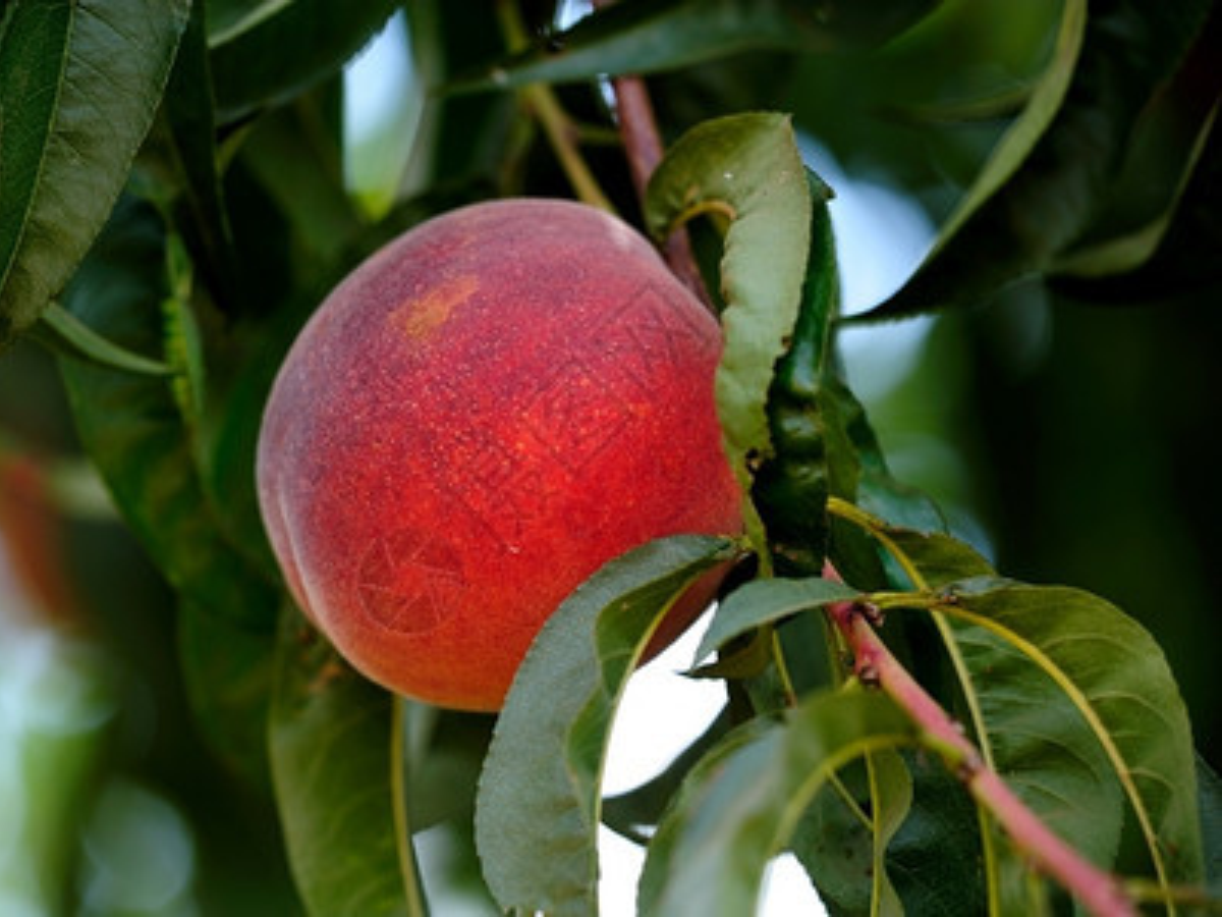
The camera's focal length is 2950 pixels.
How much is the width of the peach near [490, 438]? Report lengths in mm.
I'd put it at 73 mm.
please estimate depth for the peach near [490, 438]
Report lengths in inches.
16.6 in from the camera.
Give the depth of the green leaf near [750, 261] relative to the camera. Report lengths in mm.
Roughly 407 mm.
